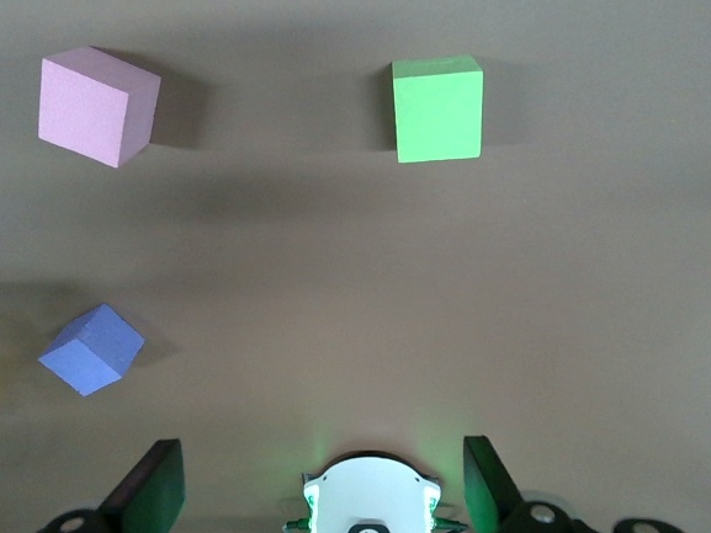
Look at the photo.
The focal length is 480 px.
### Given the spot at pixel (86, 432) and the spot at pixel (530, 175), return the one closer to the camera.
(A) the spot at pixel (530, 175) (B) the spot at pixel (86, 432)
(A) the spot at pixel (530, 175)

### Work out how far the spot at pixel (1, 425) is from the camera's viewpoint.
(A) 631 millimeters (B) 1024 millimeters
(A) 631 millimeters

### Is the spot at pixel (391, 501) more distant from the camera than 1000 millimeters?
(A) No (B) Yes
(A) No

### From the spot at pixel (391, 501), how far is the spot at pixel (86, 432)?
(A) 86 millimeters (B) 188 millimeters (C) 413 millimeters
(C) 413 millimeters

